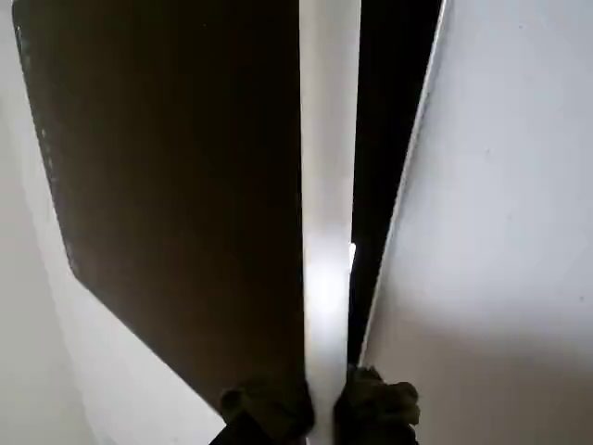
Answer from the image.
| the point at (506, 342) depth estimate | 0.082 m |
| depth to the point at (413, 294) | 0.094 m |
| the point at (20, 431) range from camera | 0.472 m |
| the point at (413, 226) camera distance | 0.088 m |
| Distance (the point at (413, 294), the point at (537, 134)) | 0.049 m |
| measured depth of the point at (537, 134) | 0.067 m |
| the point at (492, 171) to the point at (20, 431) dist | 0.652 m |
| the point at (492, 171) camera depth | 0.073 m |
